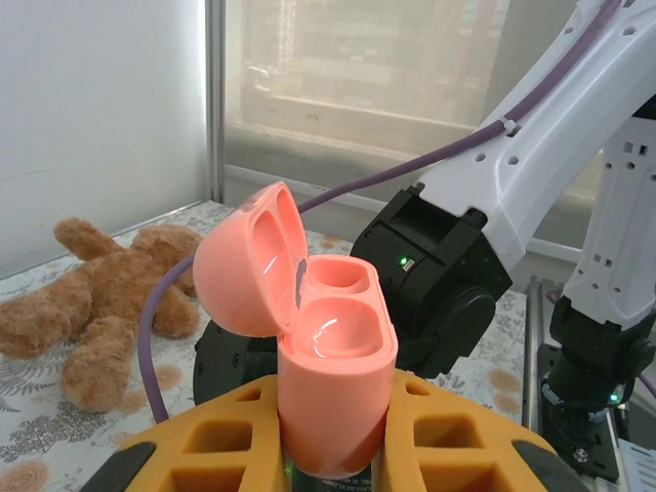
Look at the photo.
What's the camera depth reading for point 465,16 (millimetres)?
The distance from the camera to point 465,16 is 704 millimetres.
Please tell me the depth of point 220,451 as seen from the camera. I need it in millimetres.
The camera sees point 220,451 at a depth of 73 millimetres.
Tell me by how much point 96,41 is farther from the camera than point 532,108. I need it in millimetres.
Subtracting the depth of point 532,108 from that of point 96,41 gives 448 millimetres.
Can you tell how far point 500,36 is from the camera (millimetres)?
As far as I can tell, point 500,36 is 692 millimetres from the camera.
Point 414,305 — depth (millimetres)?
The estimated depth of point 414,305 from the camera is 207 millimetres.
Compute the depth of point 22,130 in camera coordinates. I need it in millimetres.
Point 22,130 is at a depth of 614 millimetres.
